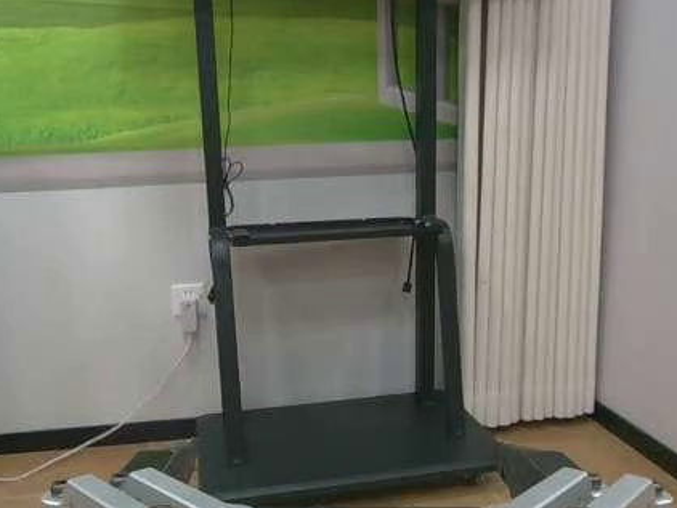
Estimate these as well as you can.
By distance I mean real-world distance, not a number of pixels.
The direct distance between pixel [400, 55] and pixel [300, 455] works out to one hundred two centimetres.
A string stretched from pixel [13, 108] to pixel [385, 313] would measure one hundred six centimetres.
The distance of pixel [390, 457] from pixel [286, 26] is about one hundred six centimetres.
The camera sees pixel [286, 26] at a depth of one hundred fifty-seven centimetres.
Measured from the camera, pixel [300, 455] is one hundred forty centimetres away.
